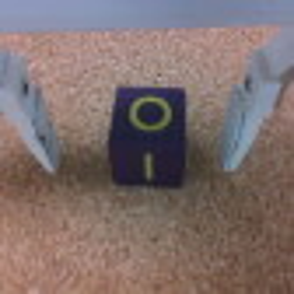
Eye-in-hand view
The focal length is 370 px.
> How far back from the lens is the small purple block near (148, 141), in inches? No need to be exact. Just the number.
6
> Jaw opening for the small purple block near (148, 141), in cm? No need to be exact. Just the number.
3
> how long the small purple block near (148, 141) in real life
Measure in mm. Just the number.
45
